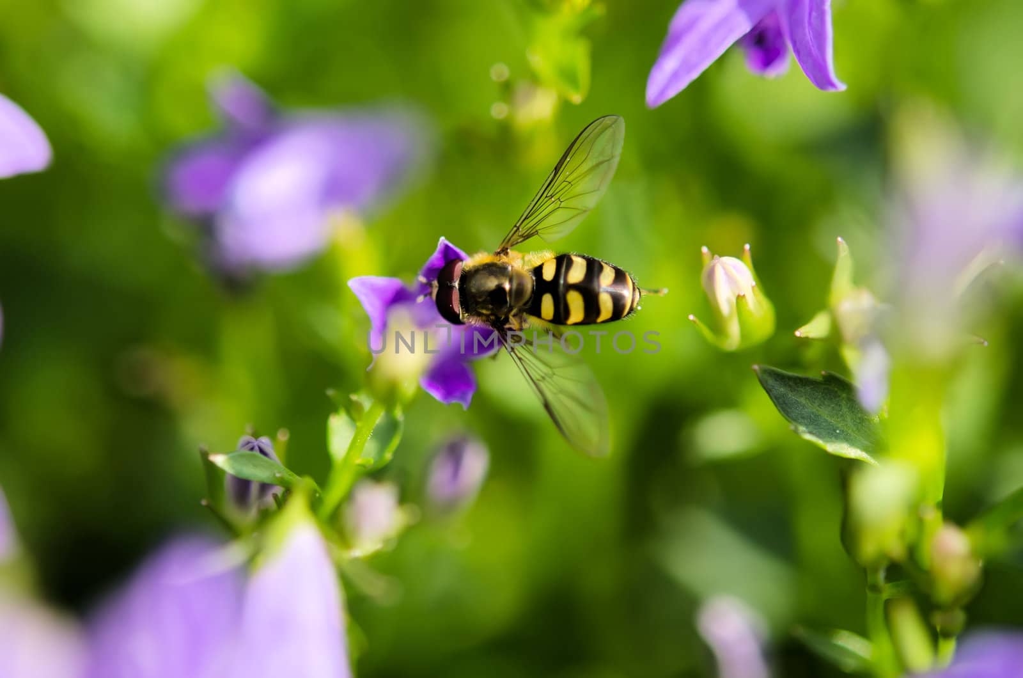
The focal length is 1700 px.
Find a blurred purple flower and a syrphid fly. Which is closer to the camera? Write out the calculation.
Blurred purple flower: pixel (284, 174), depth ≈ 11.7 cm
Syrphid fly: pixel (550, 288), depth ≈ 8.9 cm
Compare the depths: 8.9 < 11.7
Closer to the camera: syrphid fly
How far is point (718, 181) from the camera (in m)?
0.120
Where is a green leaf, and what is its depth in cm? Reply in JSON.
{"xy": [823, 412], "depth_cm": 8.0}
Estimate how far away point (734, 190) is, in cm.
12.1
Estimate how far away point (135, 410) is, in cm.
12.7
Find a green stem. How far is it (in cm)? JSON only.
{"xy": [349, 462], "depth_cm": 7.9}
